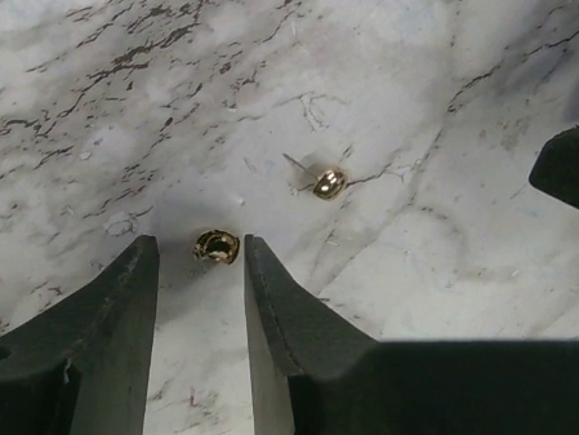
Q: gripper needs to line up with the marble seen at [22, 102] — move left or right?
A: left
Q: To put the tiny gold stud seen at [215, 244] where the marble seen at [22, 102] is, should it go right or left in the photo?
A: left
Q: To put the marble seen at [22, 102] at the tiny gold stud seen at [215, 244], which way in the frame must it move? Answer with up or down.
A: down
